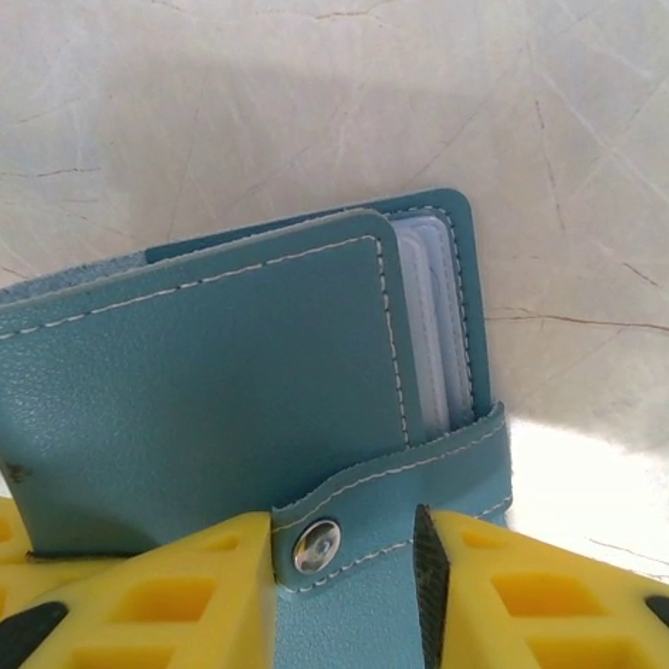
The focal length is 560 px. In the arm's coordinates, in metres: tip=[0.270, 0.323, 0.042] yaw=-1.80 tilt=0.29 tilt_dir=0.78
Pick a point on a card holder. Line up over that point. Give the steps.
Card holder: at (210, 387)
Going straight down, the gripper lands at: (356, 532)
Gap right in the picture ≈ -0.021 m
Gap up in the picture ≈ 0.027 m
Picture right, in the arm's axes = (cos(yaw), sin(yaw)) = (cos(-1.80), sin(-1.80)) = (-0.227, -0.974)
Picture up, in the arm's axes = (-sin(yaw), cos(yaw)) = (0.974, -0.227)
Move = gap right × picture right + gap up × picture up = -0.021 × (-0.227, -0.974) + 0.027 × (0.974, -0.227) = (0.031, 0.014) m
Target = tip + move = (0.270, 0.323) + (0.031, 0.014) = (0.301, 0.337) m
Length of the move = √(0.031² + 0.014²) = 0.034 m
Lined up to begin with (within 0.02 m)? 0.034 ≥ 0.02, so no
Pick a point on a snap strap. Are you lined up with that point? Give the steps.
Snap strap: at (365, 533)
Going straight down, the gripper lands at: (356, 532)
Gap right in the picture ≈ 0.002 m
Gap up in the picture ≈ -0.003 m
Picture right, in the arm's axes = (cos(yaw), sin(yaw)) = (cos(-1.80), sin(-1.80)) = (-0.227, -0.974)
Picture up, in the arm's axes = (-sin(yaw), cos(yaw)) = (0.974, -0.227)
Move = gap right × picture right + gap up × picture up = 0.002 × (-0.227, -0.974) + (-0.003) × (0.974, -0.227) = (-0.003, -0.001) m
Target = tip + move = (0.270, 0.323) + (-0.003, -0.001) = (0.267, 0.322) m
Length of the move = √((-0.003)² + (-0.001)²) = 0.003 m
Lined up (within 0.02 m)? 0.003 < 0.02, so yes
